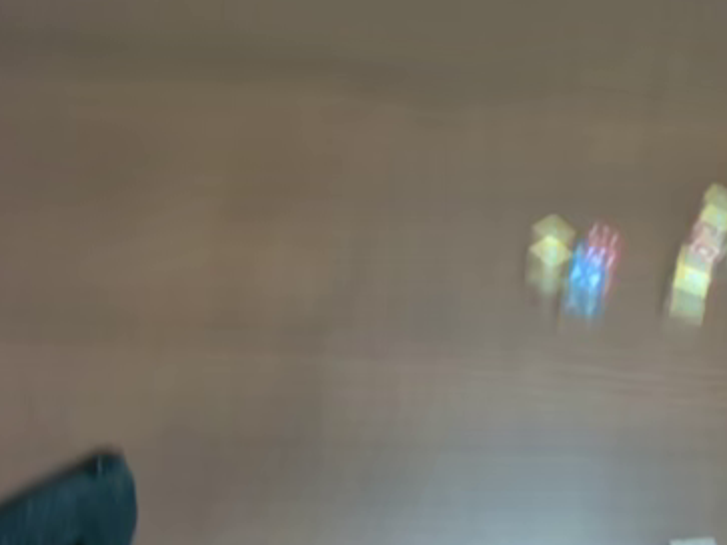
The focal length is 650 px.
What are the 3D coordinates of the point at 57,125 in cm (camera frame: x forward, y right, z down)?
(76.2, -33.0, -16.2)

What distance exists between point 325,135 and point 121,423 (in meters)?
0.40

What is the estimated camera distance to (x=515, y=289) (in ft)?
1.96

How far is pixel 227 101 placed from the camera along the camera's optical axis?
0.80 m

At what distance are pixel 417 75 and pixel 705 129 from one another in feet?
1.20

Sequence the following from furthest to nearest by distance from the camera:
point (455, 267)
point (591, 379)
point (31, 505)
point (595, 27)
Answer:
point (595, 27) > point (455, 267) > point (591, 379) > point (31, 505)

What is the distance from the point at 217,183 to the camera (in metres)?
0.70

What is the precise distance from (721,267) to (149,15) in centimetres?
66.3

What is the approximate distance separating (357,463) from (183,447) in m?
0.12

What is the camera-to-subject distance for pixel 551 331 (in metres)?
0.56

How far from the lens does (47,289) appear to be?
0.59m

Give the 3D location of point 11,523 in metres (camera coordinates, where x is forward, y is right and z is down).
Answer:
(0.078, -0.038, 0.027)

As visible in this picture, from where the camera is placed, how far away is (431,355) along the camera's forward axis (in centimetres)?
54.5

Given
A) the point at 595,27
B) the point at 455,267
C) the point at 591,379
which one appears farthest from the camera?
the point at 595,27

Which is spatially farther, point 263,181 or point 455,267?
point 263,181

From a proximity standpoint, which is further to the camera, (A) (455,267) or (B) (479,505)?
(A) (455,267)

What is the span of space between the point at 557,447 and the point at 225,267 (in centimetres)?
33.1

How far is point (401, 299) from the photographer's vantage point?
588 millimetres

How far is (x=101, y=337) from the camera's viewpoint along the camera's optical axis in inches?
21.97

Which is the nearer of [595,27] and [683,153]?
[595,27]

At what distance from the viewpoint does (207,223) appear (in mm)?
655

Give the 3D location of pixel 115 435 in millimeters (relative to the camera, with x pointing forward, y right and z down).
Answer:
(498, -174, 116)

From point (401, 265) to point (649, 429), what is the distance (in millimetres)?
264
